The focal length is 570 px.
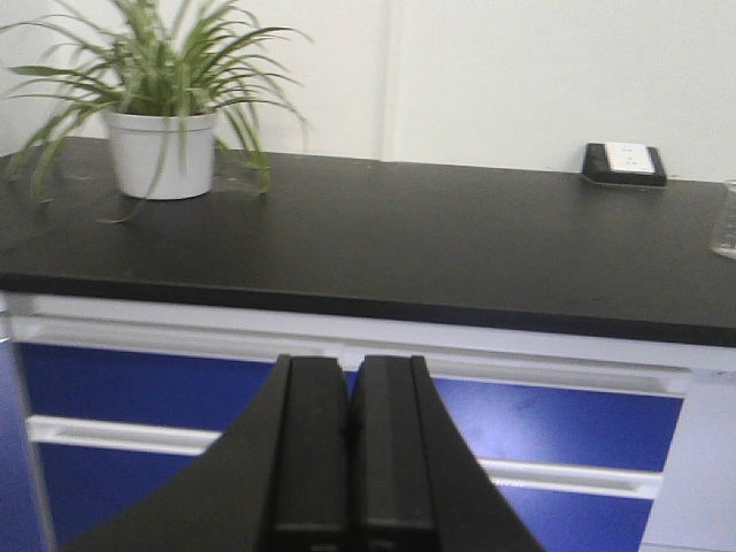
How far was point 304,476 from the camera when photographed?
0.08m

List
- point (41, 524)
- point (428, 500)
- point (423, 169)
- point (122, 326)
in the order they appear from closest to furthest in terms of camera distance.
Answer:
1. point (428, 500)
2. point (122, 326)
3. point (41, 524)
4. point (423, 169)

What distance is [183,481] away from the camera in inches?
2.96

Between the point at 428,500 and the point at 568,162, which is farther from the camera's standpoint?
the point at 568,162

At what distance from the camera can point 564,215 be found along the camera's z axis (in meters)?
0.92

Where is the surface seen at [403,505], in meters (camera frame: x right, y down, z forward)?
(0.006, 0.033, 0.074)

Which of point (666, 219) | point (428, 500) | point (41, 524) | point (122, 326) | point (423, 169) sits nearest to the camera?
point (428, 500)

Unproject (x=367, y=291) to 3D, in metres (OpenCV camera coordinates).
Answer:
(0.013, 0.041, 0.609)

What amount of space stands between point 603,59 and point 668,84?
0.483 feet

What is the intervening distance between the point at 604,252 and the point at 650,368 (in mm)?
178

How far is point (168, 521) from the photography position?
0.220 feet

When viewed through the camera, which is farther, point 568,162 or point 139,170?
point 568,162

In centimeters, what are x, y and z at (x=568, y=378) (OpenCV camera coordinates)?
(23.9, 14.1, 64.1)

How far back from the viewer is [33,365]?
67.3 cm

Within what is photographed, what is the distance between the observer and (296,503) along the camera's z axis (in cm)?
7.8

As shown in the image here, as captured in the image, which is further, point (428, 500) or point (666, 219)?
point (666, 219)

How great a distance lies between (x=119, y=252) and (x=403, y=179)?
57.1 centimetres

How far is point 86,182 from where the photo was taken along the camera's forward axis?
94.9 cm

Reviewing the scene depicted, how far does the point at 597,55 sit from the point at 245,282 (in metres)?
0.93

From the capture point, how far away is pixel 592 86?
1.19 m

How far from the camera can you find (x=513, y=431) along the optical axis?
2.186 ft

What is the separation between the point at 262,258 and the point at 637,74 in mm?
924

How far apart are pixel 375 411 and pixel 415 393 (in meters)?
0.01
